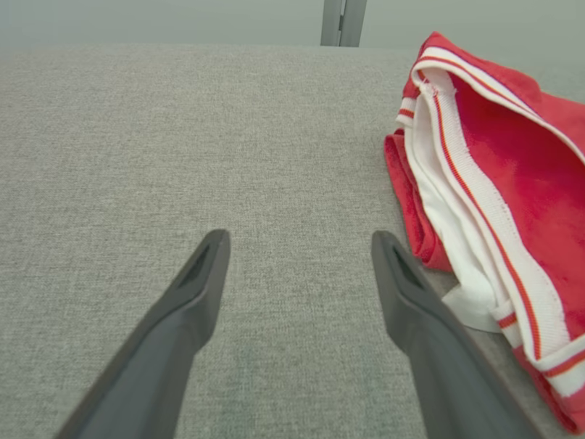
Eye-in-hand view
<question>Tell me by how much pixel (x=214, y=151) is farther from the camera than pixel (x=48, y=212). No need to be exact. Write numbers in words.</question>
<answer>Four centimetres.</answer>
<question>Tell me by how much pixel (x=584, y=45) is farther from the camera than pixel (x=288, y=17). No need to be exact. Write numbers in words.</question>
<answer>Nine centimetres.</answer>
<question>Tell me by how much the garment at (x=551, y=212) is farther from the camera than pixel (x=254, y=418). No need to be exact. Write numbers in words.</question>
<answer>Four centimetres.</answer>
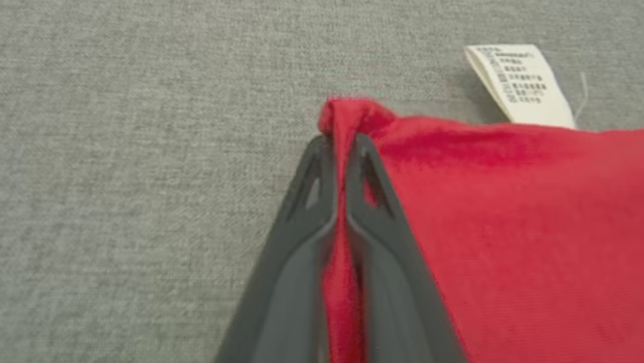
<question>Tell me by how much pixel (x=592, y=154) is farther from the camera than pixel (x=379, y=282). No need to be exact. Write numbers in words.</question>
<answer>Five centimetres.</answer>
<question>Tell me by how much pixel (x=545, y=96) is farther from the camera than pixel (x=128, y=292). No need to be exact. Write numbers in words.</question>
<answer>Three centimetres.</answer>
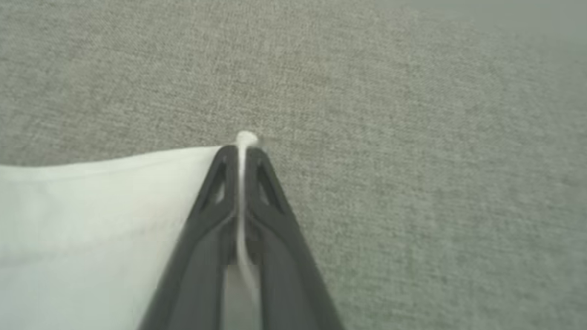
<question>Tell me by how much pixel (x=495, y=140) is farther from the camera than pixel (x=552, y=274). No need to be exact. Write numbers in words.</question>
<answer>Two centimetres.</answer>
